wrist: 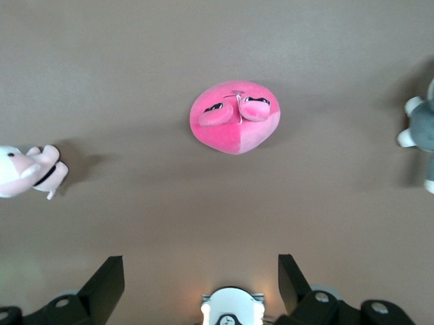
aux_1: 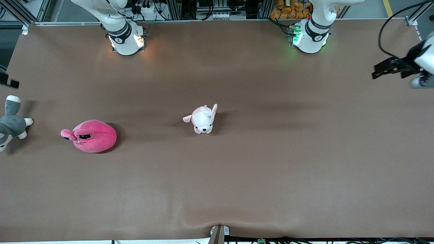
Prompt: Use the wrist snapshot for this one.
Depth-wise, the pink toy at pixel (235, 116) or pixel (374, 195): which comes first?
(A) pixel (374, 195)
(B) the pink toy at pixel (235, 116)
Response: (B)

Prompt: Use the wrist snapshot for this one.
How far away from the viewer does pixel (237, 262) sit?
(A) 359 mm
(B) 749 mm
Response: (B)

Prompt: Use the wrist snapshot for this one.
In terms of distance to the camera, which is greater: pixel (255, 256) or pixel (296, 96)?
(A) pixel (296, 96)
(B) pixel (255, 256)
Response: (B)

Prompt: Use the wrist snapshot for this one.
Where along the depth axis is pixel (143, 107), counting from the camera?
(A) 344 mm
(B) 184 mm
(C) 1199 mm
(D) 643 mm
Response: (D)

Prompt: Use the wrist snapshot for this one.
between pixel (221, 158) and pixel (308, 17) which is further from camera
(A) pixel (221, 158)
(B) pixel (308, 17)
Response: (A)

